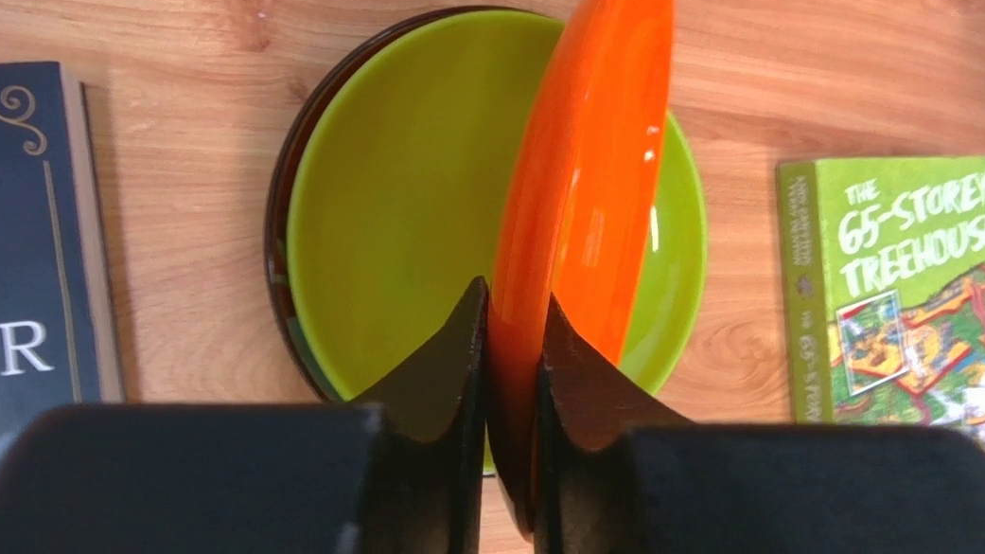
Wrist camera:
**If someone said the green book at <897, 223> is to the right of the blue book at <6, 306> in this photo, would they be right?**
yes

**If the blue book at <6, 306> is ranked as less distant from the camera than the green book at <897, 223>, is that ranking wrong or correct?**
correct

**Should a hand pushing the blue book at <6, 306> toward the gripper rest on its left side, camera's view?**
yes

